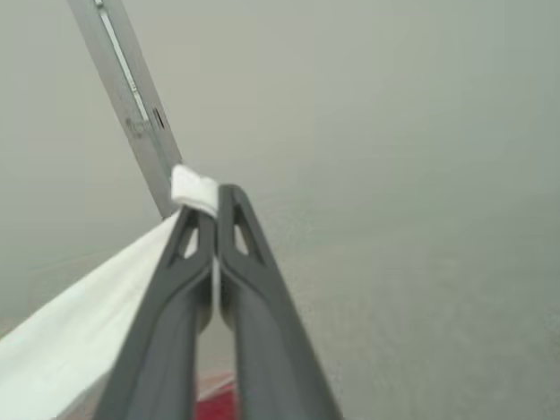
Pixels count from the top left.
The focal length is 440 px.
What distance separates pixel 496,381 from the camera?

Depth: 27.3cm.

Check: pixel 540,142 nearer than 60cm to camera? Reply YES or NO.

NO

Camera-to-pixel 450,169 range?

I'd say 78.2cm.

